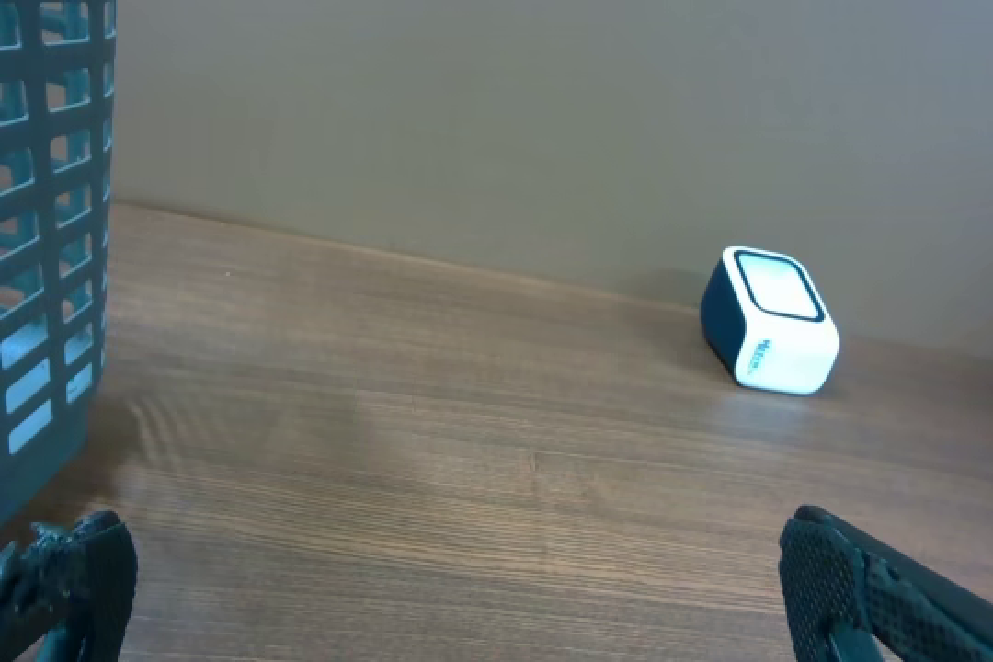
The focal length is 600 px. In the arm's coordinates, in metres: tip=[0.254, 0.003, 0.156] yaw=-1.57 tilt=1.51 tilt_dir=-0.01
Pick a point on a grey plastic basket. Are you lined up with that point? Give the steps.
Grey plastic basket: pixel (2, 376)
Where the gripper would land if lowered vertically: below the picture
Gap right in the picture ≈ -0.165 m
Gap up in the picture ≈ 0.120 m
Picture right, in the arm's axes = (cos(yaw), sin(yaw)) = (cos(-1.57), sin(-1.57)) = (0.001, -1.000)
Picture up, in the arm's axes = (-sin(yaw), cos(yaw)) = (1.000, 0.001)
Move = gap right * picture right + gap up * picture up = -0.165 * (0.001, -1.000) + 0.120 * (1.000, 0.001) = (0.120, 0.165) m
Target = tip + move = (0.254, 0.003) + (0.120, 0.165) = (0.374, 0.168) m
Distance to move = sqrt(0.120^2 + 0.165^2) = 0.204 m
Lined up (within 0.02 m)? 0.204 >= 0.02, so no
